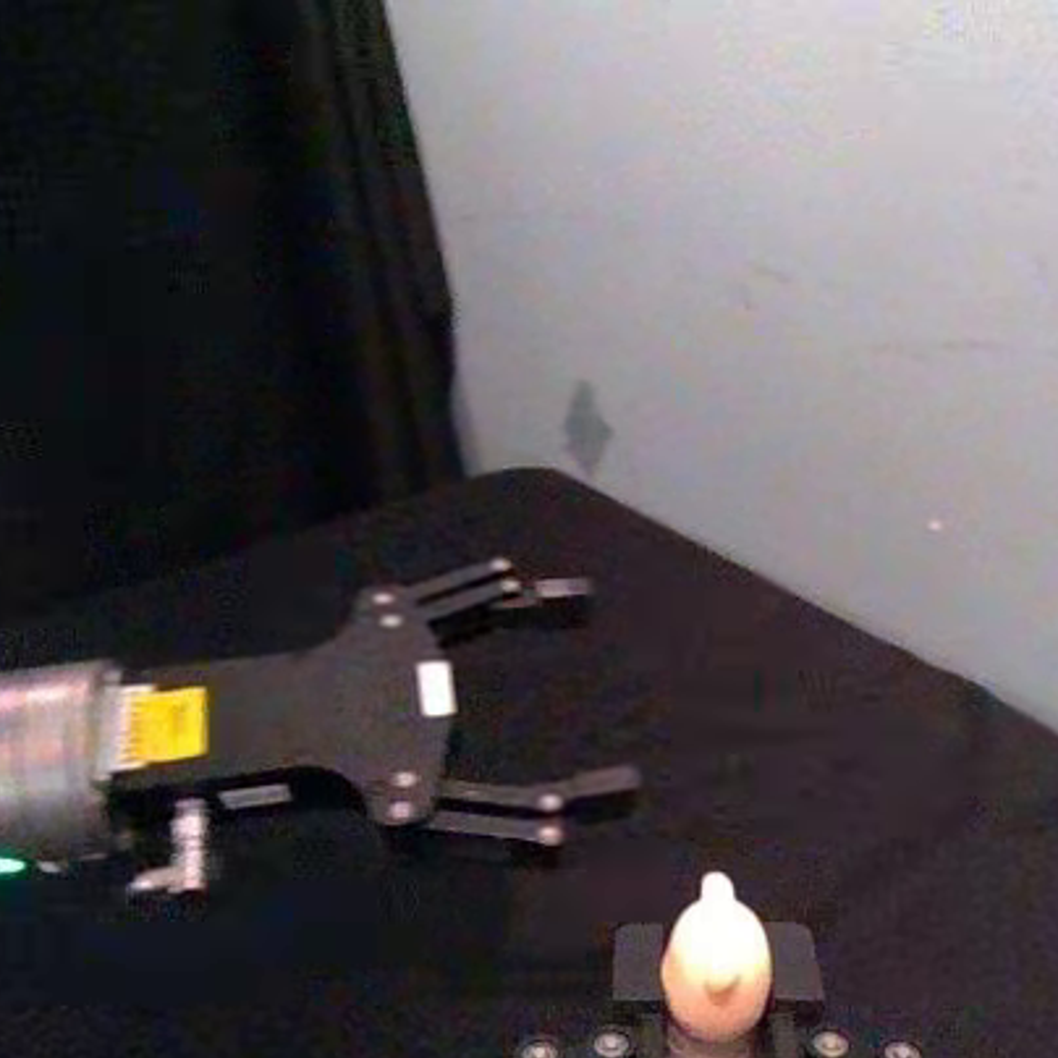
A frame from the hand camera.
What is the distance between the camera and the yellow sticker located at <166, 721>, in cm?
Close to 29.8 cm.
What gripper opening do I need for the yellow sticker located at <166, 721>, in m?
About 0.022 m, judging by the image.
